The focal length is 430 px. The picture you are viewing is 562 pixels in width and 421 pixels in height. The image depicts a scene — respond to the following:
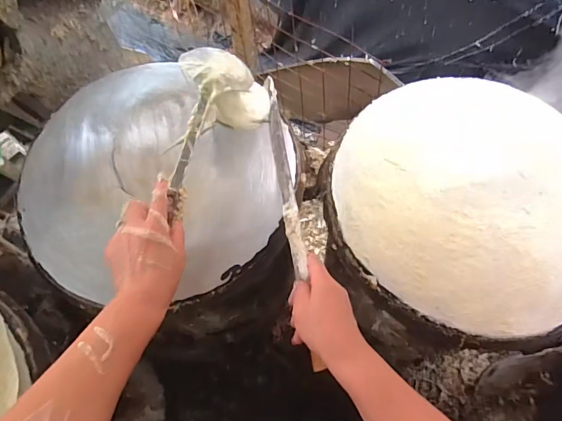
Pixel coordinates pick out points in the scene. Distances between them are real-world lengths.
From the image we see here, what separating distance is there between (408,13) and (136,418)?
3.938ft

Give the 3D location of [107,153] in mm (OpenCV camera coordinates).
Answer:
(-242, -80, 601)

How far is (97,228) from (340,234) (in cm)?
31.4

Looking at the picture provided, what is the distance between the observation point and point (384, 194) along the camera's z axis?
1.863 feet

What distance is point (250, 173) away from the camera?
0.589 meters

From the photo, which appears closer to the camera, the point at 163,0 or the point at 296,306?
the point at 296,306

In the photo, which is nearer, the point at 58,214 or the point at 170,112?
the point at 58,214

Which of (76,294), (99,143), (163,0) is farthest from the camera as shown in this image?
(163,0)

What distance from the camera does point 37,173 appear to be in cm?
58.5

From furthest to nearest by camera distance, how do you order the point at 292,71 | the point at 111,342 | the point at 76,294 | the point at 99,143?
the point at 292,71 → the point at 99,143 → the point at 76,294 → the point at 111,342

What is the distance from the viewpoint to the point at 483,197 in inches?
21.75

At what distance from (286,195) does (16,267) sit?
0.636 meters

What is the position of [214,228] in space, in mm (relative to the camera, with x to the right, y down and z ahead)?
(-89, 25, 571)

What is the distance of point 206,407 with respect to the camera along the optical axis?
4.146 ft

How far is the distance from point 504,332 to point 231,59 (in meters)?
0.466

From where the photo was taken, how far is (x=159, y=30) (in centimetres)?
193.7

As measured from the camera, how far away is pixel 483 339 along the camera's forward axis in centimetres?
50.1

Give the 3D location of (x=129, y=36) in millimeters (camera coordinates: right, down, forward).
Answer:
(-630, -725, 1797)

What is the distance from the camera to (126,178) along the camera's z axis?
0.583 m

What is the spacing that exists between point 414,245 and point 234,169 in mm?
264

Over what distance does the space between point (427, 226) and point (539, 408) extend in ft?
1.153

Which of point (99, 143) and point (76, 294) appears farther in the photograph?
point (99, 143)

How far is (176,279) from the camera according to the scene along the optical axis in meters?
0.453
